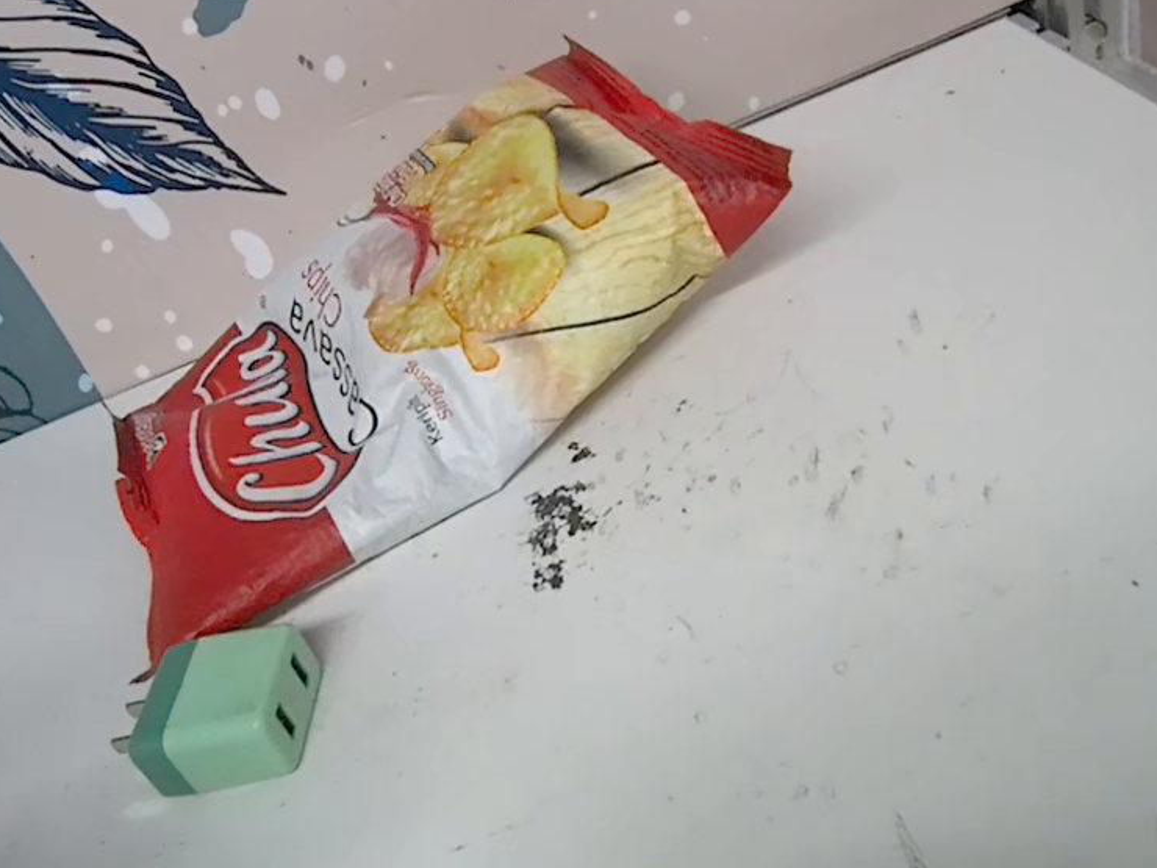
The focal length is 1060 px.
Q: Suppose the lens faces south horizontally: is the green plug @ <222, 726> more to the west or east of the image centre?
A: east
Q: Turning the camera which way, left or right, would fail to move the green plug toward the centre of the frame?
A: right
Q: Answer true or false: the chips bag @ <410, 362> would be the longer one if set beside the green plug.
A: true
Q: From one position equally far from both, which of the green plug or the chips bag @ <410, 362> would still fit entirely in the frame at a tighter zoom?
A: the green plug
